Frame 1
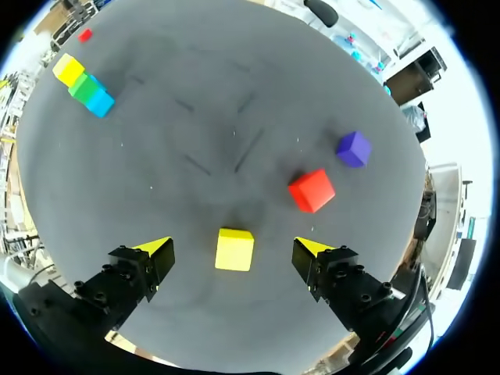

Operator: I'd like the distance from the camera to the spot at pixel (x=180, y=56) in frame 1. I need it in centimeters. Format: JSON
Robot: {"result_cm": 16.7}
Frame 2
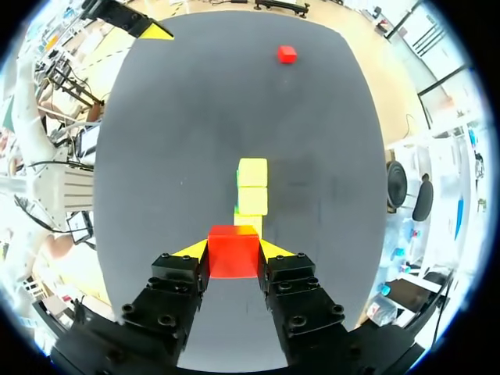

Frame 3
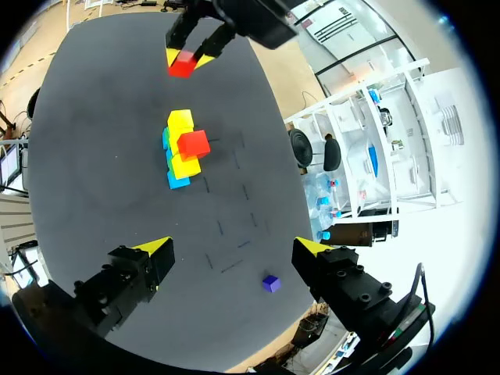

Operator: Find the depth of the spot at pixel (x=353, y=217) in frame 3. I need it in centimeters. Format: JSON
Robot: {"result_cm": 121.1}
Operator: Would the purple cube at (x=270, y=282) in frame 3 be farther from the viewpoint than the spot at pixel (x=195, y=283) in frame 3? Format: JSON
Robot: {"result": true}
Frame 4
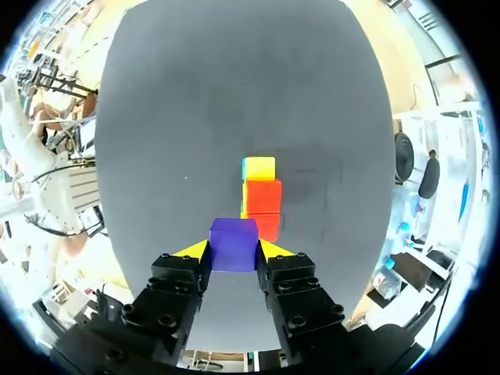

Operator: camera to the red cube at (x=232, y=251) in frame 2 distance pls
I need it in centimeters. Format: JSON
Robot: {"result_cm": 9.6}
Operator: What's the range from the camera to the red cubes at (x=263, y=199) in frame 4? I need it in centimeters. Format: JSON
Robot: {"result_cm": 14.5}
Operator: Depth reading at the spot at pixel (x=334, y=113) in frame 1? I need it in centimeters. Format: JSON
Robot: {"result_cm": 17.7}
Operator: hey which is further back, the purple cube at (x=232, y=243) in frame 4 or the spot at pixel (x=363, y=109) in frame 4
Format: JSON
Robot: {"result": "spot at pixel (x=363, y=109) in frame 4"}
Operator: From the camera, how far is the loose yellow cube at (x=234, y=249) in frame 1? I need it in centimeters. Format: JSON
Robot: {"result_cm": 12.9}
